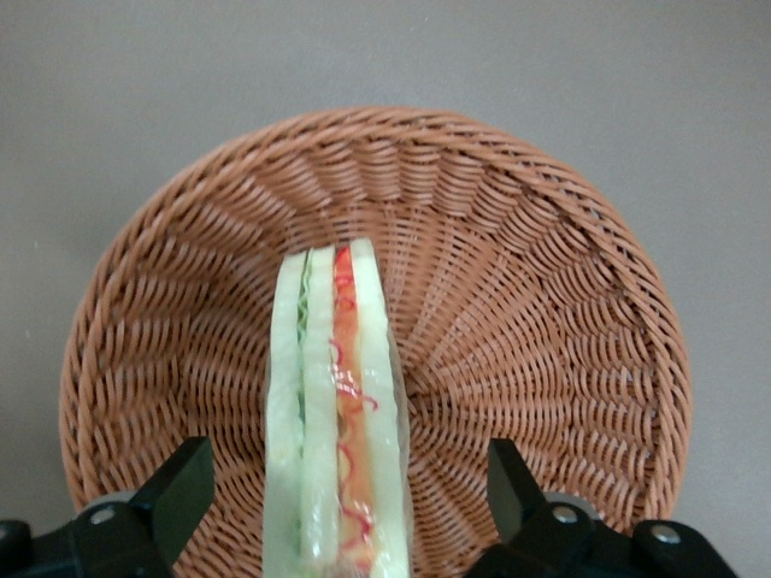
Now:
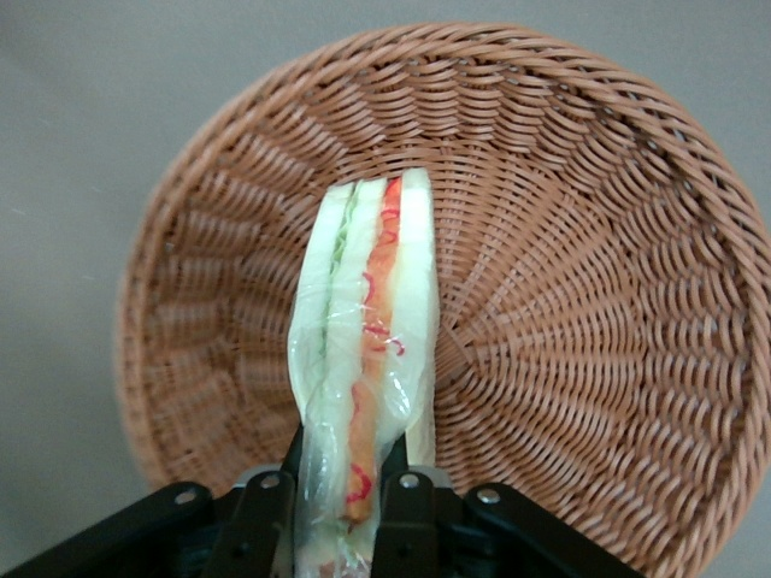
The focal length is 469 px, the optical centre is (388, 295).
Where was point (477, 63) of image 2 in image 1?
[416, 144]
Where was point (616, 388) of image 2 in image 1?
[547, 430]
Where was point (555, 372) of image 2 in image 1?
[493, 419]
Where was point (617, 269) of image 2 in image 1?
[546, 322]
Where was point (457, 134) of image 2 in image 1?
[399, 198]
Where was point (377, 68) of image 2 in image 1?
[322, 145]
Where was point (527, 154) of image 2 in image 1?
[463, 218]
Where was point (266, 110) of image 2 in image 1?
[215, 183]
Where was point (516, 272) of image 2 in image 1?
[455, 328]
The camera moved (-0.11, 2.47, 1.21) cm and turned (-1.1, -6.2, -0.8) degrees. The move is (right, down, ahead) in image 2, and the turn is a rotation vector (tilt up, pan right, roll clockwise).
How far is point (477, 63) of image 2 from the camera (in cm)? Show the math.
Same point in image 1: (416, 144)
Lens distortion: small
Without the rotation = (416, 144) rotated by (1.1, 6.2, 0.8) degrees = (470, 133)
Parallax in y = 133 - 63 = 70 px
Pixels from centre = 133 - 295 = -162 px
Depth = (focal length * move down - pixels from centre * move ahead) / parallax = (469 * 2.47 - (-162) * 1.21) / 70 = (1158.43 - (-196.02)) / 70 = 1354.45 / 70 = 19.3 cm
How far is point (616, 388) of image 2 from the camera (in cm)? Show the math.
Same point in image 1: (547, 430)
Lens distortion: small
Without the rotation = (547, 430) rotated by (1.1, 6.2, 0.8) degrees = (603, 429)
Parallax in y = 429 - 388 = 41 px
Pixels from centre = 429 - 295 = 134 px
Depth = (focal length * move down - pixels from centre * move ahead) / parallax = (469 * 2.47 - 134 * 1.21) / 41 = (1158.43 - 162.14) / 41 = 996.29 / 41 = 24.3 cm
